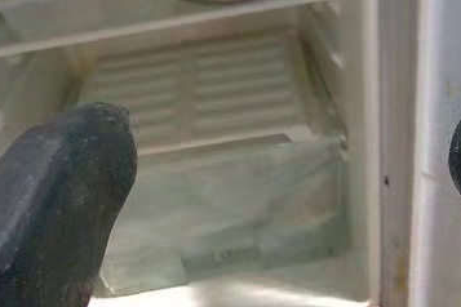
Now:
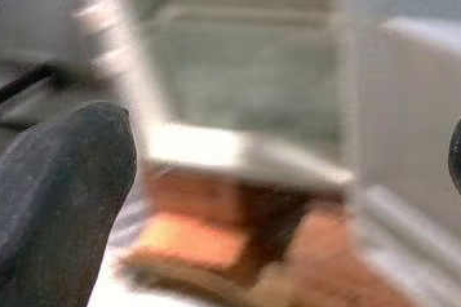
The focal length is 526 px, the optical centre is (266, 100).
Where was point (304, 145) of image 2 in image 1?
[270, 276]
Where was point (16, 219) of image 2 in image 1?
on the gripper
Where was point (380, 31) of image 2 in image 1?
out of view
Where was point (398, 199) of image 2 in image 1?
out of view
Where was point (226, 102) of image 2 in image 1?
[161, 254]
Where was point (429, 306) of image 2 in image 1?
out of view
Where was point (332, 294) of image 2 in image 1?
out of view
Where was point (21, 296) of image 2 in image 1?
on the gripper
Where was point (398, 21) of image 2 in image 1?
out of view
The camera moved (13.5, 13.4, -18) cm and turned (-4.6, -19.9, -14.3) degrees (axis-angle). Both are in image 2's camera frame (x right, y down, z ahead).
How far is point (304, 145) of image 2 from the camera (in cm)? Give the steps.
In image 1: (270, 276)
Lens distortion: small
Corrected for the turn = (270, 276) rotated by (4.6, 19.9, 14.3) degrees = (415, 256)
Parallax in x = 415 - 304 = 111 px
Pixels from centre = 415 - 266 = 149 px
Depth = (focal length * move right - pixels from centre * move ahead) / parallax = (526 * 13.5 - 149 * (-18)) / 111 = (7101 - (-2682)) / 111 = 9783 / 111 = 88.1 cm
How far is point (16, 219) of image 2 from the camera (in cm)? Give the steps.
In image 1: it moves with the camera, so can't triangulate
Estimated depth: about 6.2 cm
